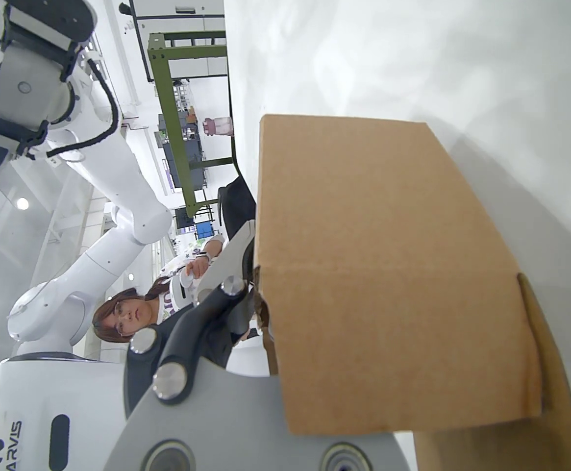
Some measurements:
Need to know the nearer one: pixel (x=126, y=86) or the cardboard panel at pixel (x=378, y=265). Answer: Going with the cardboard panel at pixel (x=378, y=265).
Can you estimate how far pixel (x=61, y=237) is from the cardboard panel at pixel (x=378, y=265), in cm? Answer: Roughly 633.9 centimetres in a straight line.
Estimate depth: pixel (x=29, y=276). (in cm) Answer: It's about 357.6 centimetres away.
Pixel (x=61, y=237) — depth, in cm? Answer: Its depth is about 435.4 centimetres.
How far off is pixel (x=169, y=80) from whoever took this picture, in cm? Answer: Maybe 63.5 centimetres.
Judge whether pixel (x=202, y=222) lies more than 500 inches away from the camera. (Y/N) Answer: N.
